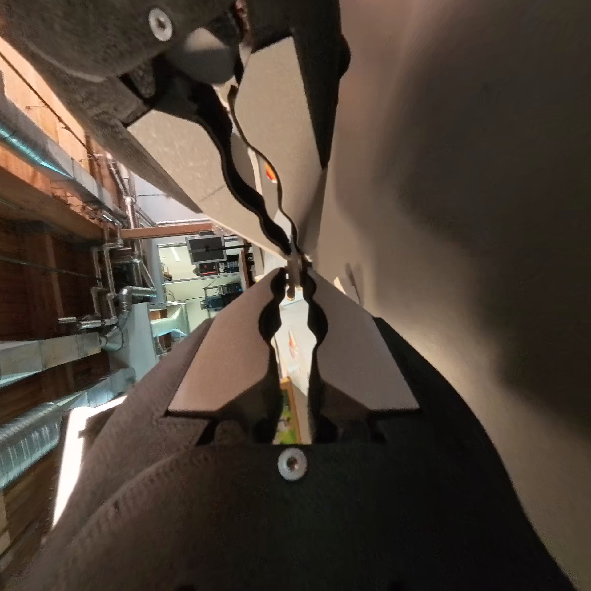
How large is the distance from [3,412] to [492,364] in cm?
431.7

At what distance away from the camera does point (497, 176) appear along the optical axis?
2.82 inches

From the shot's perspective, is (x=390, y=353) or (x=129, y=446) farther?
(x=390, y=353)

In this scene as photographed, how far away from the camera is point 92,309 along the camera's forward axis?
14.009 feet

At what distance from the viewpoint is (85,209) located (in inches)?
160.06

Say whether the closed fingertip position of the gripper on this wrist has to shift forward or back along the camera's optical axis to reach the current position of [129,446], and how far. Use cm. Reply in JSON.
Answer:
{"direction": "back", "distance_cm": 9.6}

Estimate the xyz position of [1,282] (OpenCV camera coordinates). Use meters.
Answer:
(-3.541, -0.161, 2.982)

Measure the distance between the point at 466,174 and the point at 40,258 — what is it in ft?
16.067

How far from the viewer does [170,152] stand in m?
0.095

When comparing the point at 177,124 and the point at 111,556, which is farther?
the point at 177,124

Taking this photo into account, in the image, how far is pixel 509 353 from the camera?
7.6cm

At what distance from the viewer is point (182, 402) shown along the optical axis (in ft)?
0.215

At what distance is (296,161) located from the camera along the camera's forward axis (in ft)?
0.326

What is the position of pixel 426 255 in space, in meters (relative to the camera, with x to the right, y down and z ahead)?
(0.054, -0.016, 0.101)

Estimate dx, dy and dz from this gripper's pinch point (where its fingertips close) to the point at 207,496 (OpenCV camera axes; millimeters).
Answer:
(-16, 52, -107)

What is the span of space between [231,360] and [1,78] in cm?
408.4

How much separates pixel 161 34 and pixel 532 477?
167 mm

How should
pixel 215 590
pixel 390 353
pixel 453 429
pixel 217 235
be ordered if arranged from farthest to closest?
pixel 217 235 → pixel 390 353 → pixel 453 429 → pixel 215 590

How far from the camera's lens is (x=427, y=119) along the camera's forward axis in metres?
0.091

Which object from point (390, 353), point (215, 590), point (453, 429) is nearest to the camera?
point (215, 590)

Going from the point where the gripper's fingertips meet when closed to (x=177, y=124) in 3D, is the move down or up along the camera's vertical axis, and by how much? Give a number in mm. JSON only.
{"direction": "up", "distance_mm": 45}

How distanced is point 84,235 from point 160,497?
5.470m

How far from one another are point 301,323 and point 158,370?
19.6 centimetres

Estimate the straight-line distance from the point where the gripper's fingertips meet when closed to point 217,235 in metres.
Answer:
2.154

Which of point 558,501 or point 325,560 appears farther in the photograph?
point 558,501

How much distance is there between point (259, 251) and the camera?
1.808 feet

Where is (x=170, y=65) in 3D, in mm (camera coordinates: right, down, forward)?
(-44, -81, 87)
